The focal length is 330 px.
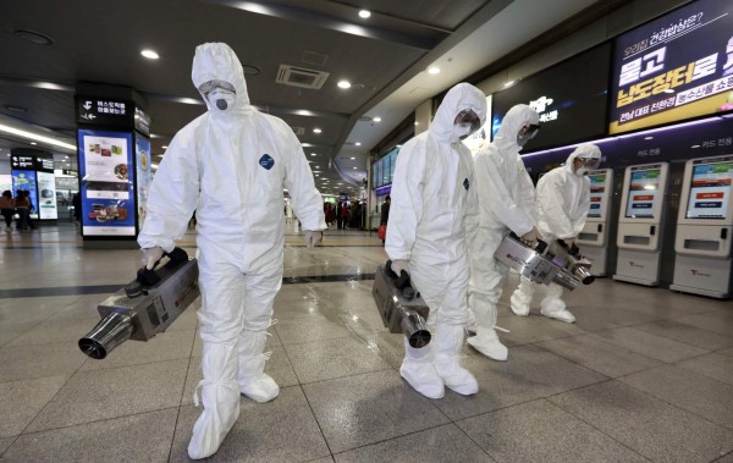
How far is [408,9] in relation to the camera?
4.48 metres

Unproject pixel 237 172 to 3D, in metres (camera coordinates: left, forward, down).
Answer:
(0.55, 1.41, -0.25)

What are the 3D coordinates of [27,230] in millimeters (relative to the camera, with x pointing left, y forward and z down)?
(12637, 12273, -46)

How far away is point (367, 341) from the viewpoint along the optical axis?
2.52 metres

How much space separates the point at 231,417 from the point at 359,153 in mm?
13706

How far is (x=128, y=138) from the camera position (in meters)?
7.20

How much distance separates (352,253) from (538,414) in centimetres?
599

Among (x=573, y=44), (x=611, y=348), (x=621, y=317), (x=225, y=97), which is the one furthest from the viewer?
(x=573, y=44)

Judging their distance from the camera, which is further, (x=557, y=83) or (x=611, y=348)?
(x=557, y=83)

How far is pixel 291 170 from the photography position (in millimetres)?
1609

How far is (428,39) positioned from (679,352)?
509 cm

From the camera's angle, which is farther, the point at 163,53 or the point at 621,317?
the point at 163,53

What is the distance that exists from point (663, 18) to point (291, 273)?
19.0 feet

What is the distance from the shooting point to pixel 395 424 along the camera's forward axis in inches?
60.4

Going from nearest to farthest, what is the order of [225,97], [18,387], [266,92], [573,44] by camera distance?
[225,97] < [18,387] < [573,44] < [266,92]

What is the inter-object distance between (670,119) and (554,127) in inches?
57.2

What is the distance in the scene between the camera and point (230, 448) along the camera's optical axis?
136 cm

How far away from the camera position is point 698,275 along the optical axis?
12.8 ft

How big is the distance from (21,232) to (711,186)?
1736 cm

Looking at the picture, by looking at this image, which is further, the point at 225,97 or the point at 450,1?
the point at 450,1

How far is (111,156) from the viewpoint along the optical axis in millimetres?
7125

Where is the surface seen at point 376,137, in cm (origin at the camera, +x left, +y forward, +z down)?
(-37, 1159, -331)

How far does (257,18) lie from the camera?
449 centimetres
